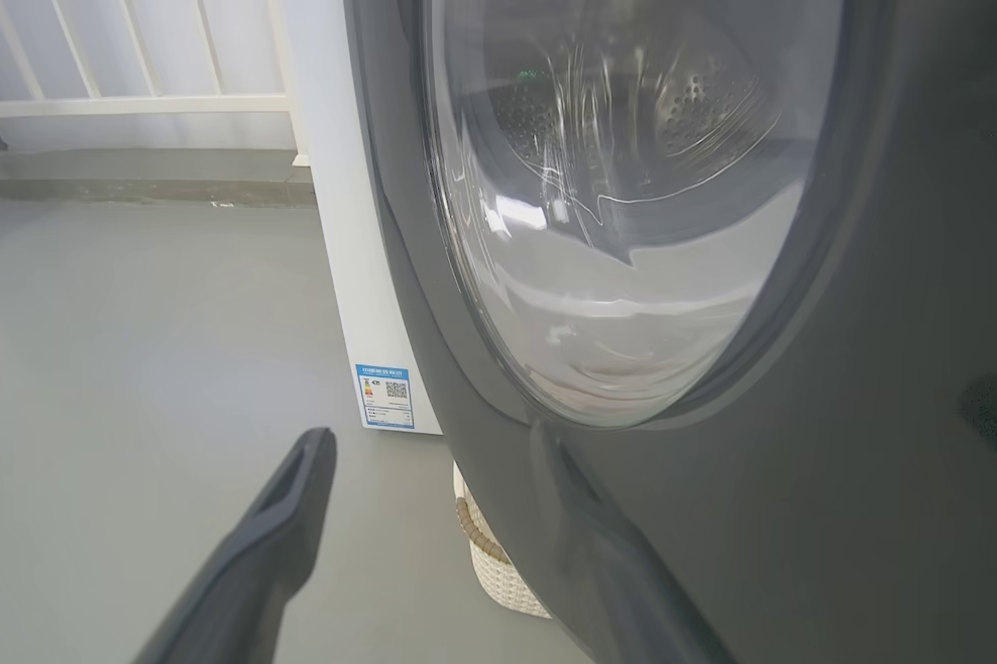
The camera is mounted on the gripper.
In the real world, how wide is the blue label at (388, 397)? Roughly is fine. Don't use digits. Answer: sixty-eight millimetres
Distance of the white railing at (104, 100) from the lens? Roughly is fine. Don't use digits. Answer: one thousand two hundred forty-eight millimetres
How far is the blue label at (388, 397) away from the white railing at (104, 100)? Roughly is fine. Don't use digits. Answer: one thousand two hundred thirty-five millimetres
